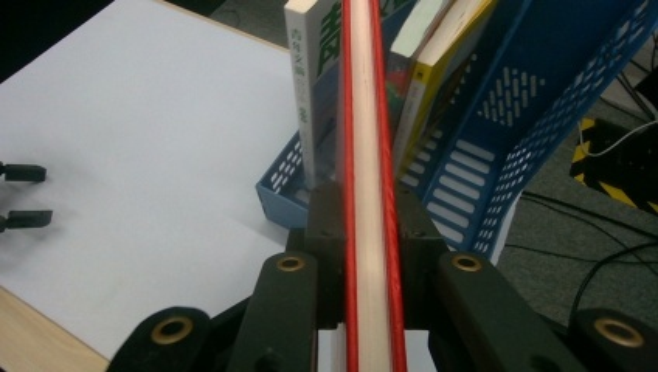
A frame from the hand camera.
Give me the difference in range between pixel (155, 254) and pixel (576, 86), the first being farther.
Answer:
0.091 m
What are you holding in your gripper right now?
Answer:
A book with red covers
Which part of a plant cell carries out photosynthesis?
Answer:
The chloroplast
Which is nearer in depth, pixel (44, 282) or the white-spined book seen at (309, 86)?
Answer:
the white-spined book seen at (309, 86)
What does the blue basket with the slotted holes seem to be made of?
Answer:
Plastic
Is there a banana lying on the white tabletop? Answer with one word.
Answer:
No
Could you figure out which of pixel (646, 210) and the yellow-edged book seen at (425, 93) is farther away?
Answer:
pixel (646, 210)
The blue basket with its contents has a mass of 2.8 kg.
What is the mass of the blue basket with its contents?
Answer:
The blue basket with its contents has a mass of 2.8 kg.
